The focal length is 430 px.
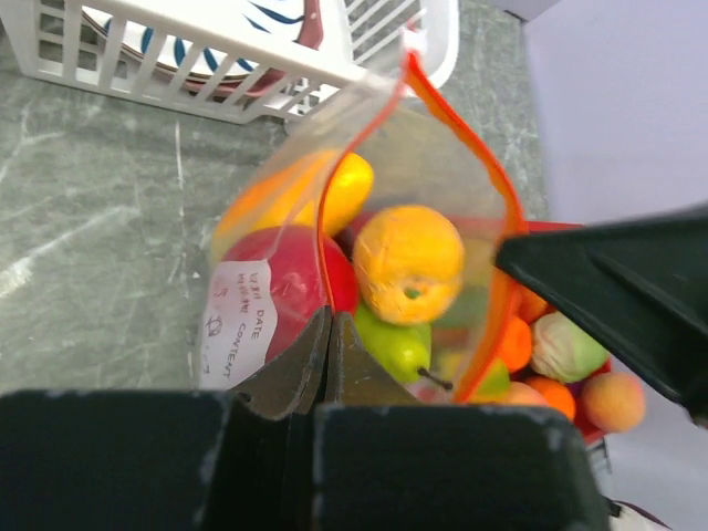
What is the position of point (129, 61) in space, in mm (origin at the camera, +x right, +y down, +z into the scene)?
(-168, -156, 323)

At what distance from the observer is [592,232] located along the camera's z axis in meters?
0.162

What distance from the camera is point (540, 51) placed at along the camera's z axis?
2.536 feet

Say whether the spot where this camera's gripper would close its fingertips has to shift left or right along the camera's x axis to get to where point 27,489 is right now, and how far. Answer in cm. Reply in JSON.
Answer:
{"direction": "left", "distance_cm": 1.6}

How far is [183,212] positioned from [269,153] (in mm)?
109

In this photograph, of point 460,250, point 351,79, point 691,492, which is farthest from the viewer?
point 691,492

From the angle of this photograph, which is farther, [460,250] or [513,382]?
[513,382]

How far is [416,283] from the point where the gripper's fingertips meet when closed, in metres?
0.074

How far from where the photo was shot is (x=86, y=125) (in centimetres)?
34.0

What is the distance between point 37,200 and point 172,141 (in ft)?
0.377

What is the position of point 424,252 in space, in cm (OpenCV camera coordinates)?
(3.5, -0.8, 21.0)

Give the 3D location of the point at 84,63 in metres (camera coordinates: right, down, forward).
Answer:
(-0.215, -0.164, 0.343)

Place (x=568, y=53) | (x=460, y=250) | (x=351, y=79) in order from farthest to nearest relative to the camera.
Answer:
(x=568, y=53)
(x=351, y=79)
(x=460, y=250)

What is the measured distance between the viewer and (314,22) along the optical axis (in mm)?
390

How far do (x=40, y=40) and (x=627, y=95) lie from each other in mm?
749

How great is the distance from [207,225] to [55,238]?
114 millimetres

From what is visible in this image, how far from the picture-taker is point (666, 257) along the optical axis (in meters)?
0.150

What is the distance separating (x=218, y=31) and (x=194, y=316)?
223 millimetres

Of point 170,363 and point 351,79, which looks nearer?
point 351,79

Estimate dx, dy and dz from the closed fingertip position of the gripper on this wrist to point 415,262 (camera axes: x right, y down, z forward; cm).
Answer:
(3.6, -2.0, 6.1)

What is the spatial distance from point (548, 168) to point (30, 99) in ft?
2.375

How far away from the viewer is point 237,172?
0.410 metres

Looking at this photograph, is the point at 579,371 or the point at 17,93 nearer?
the point at 17,93

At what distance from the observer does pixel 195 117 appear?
15.46 inches

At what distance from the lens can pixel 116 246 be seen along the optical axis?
1.116 ft

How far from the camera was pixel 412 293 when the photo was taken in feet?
0.702

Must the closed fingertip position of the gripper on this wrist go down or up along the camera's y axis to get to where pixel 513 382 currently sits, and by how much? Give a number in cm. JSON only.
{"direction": "down", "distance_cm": 12.1}
